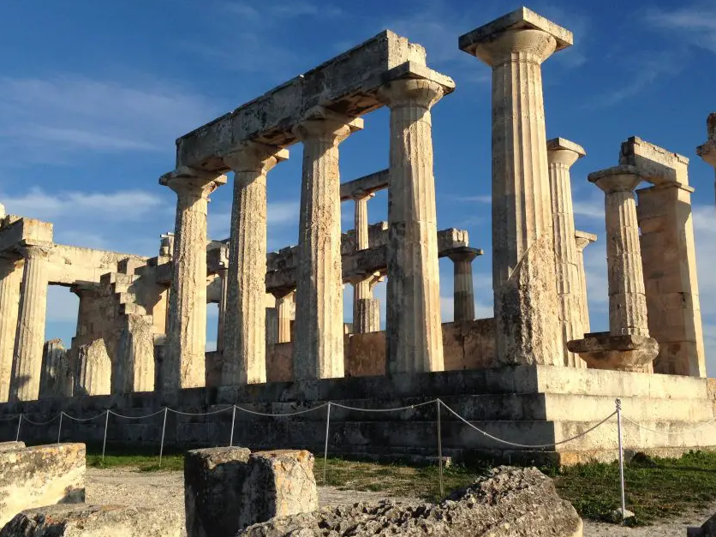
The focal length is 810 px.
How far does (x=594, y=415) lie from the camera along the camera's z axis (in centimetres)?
1203

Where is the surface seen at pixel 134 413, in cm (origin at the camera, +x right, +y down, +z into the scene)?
(-572, 370, 2067)

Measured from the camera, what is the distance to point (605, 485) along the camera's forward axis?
967 centimetres

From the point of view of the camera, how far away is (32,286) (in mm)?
27304

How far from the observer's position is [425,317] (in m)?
14.3

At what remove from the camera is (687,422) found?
45.5 feet

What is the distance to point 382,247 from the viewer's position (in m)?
28.3

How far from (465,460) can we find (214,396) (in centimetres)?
778

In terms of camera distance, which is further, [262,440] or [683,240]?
[683,240]

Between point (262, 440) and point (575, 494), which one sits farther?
point (262, 440)

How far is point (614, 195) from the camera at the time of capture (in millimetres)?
20724

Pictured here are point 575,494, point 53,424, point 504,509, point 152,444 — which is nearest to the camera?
point 504,509

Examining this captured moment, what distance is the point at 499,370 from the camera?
1229 centimetres

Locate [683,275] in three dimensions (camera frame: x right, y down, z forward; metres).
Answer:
(8.68, 0.18, 21.32)

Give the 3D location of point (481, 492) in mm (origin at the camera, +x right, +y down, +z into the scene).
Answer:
(820, 1481, 5328)

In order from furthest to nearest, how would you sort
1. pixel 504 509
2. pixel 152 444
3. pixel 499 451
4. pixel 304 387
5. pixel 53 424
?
1. pixel 53 424
2. pixel 152 444
3. pixel 304 387
4. pixel 499 451
5. pixel 504 509

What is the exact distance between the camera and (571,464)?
431 inches

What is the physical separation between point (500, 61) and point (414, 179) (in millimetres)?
2622

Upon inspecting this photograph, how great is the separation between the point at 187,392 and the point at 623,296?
11.0 m

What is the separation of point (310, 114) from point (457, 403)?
23.9 feet

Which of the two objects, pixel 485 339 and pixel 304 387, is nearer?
pixel 304 387

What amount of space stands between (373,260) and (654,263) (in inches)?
390

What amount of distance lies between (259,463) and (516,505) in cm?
195
